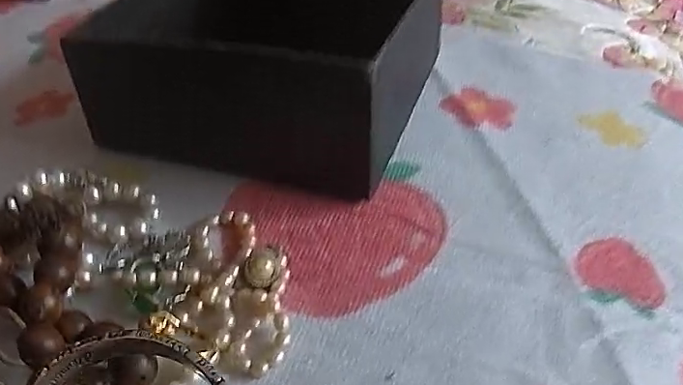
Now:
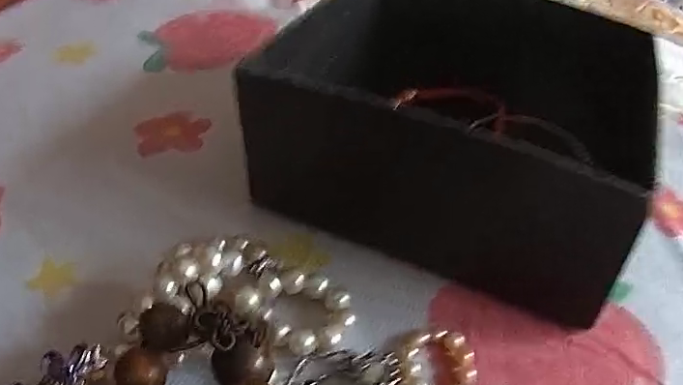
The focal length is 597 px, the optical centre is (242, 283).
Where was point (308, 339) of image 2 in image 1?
[121, 230]
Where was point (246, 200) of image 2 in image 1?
[92, 144]
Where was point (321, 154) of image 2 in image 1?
[128, 92]
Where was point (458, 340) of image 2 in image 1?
[244, 219]
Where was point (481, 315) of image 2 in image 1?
[270, 200]
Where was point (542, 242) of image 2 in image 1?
[298, 126]
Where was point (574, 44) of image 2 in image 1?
out of view
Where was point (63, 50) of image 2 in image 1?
out of view
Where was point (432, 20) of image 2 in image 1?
out of view
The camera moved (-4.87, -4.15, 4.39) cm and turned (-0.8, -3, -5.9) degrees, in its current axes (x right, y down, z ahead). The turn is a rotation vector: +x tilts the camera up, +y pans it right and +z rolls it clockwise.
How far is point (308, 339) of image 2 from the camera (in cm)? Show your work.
In image 1: (121, 230)
Lens distortion: small
Corrected for the turn = (121, 230) rotated by (0.8, 3, 5.9) degrees = (159, 212)
Parallax in x = 159 - 308 = -149 px
Pixels from centre = 159 - 242 = -83 px
Depth = (focal length * move right - pixels from centre * move ahead) / parallax = (597 * (-4.87) - (-83) * 4.39) / (-149) = (-2907.39 - (-364.37)) / (-149) = -2543.02 / (-149) = 17.1 cm
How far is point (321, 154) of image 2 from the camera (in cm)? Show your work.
In image 1: (128, 92)
Lens distortion: too large to triangulate
Depth by eye ≈ 17.7 cm
